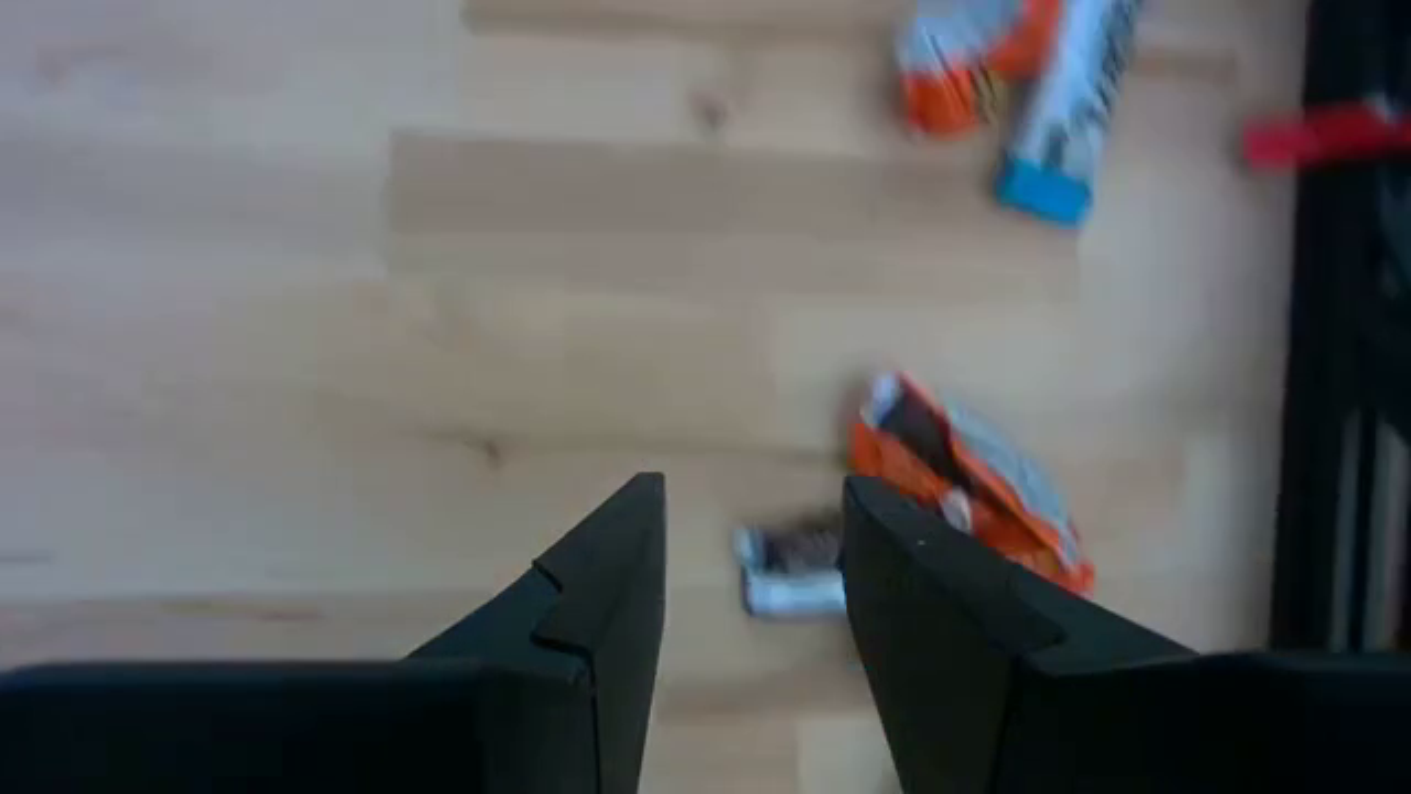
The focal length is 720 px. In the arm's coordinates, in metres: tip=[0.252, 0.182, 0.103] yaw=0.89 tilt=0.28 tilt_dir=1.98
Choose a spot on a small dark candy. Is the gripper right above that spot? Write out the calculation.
Small dark candy: at (790, 578)
Where the gripper would land: (687, 413)
Offset right in the image ≈ 0.030 m
Offset up in the image ≈ -0.049 m
Image right, in the arm's axes = (cos(yaw), sin(yaw)) = (cos(0.89), sin(0.89)) = (0.629, 0.777)
Image up, in the arm's axes = (-sin(yaw), cos(yaw)) = (-0.777, 0.629)
Move = offset right × image right + offset up × image up = 0.030 × (0.629, 0.777) + (-0.049) × (-0.777, 0.629) = (0.057, -0.008) m
Goal = tip + move = (0.252, 0.182) + (0.057, -0.008) = (0.309, 0.174) m
Distance to move = √(0.057² + (-0.008)²) = 0.058 m
Lined up (within 0.02 m)? 0.058 ≥ 0.02, so no
